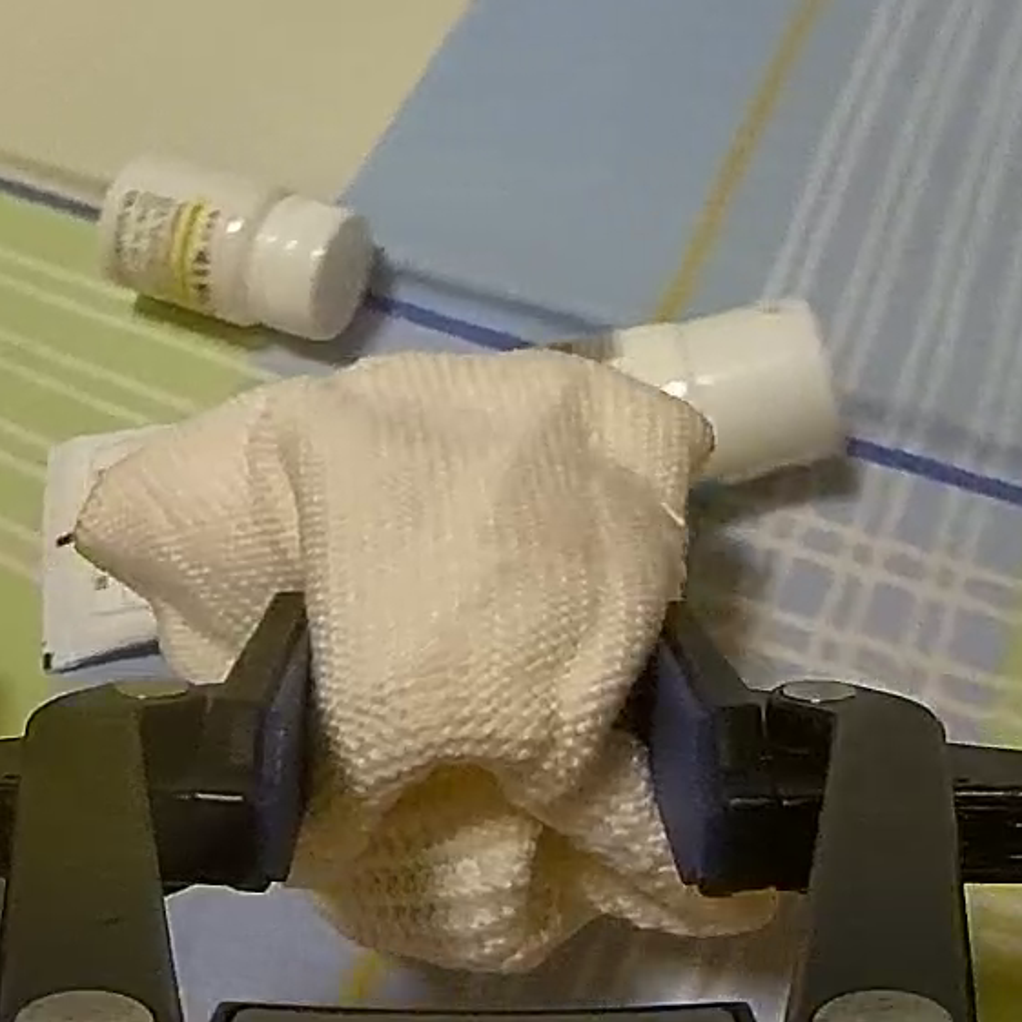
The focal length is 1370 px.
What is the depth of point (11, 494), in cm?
24.6
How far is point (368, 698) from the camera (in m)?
0.120
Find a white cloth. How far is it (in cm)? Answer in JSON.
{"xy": [480, 521], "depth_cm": 13.5}
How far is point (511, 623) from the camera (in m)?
0.124
